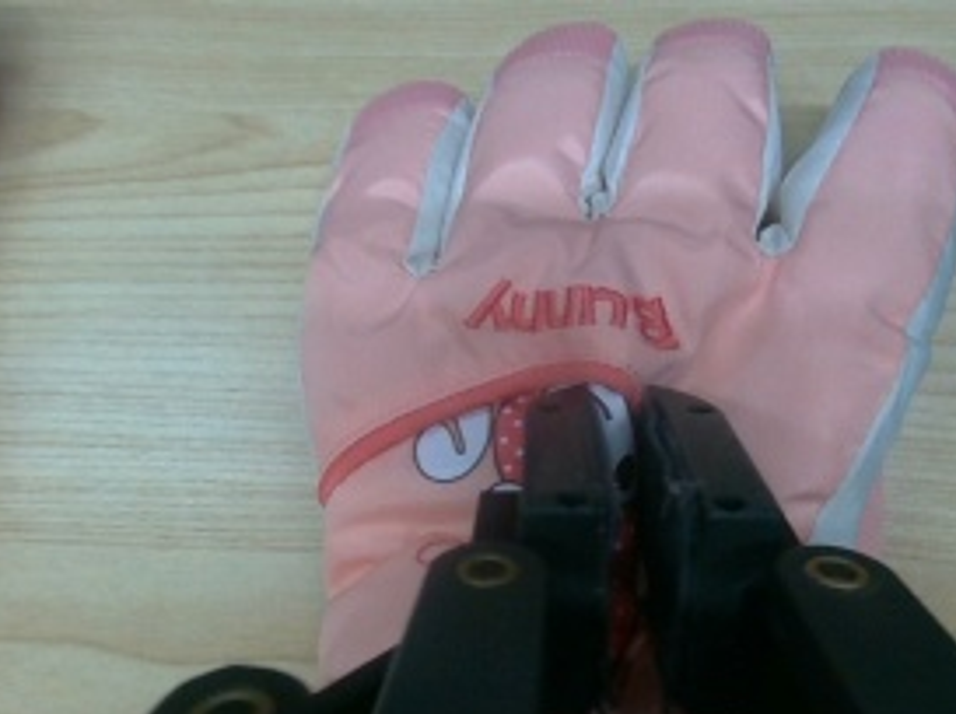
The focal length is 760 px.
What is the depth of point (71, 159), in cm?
16.5
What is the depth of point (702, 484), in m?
0.077
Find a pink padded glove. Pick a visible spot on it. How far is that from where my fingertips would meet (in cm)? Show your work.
Where the fingertips would meet: at (601, 463), depth ~ 11.2 cm
Pink padded glove: at (576, 236), depth ~ 10.6 cm
Forward = object depth - fingertip depth = 10.6 - 11.2 = -0.6 cm
Right of the fingertips ~ -0.4 cm
Down from the fingertips ~ -3.2 cm
Straight-line distance = sqrt(forward**2 + right**2 + down**2) = sqrt((-0.6)**2 + (-0.4)**2 + (-3.2)**2) = 3.3 cm
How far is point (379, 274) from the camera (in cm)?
10.8
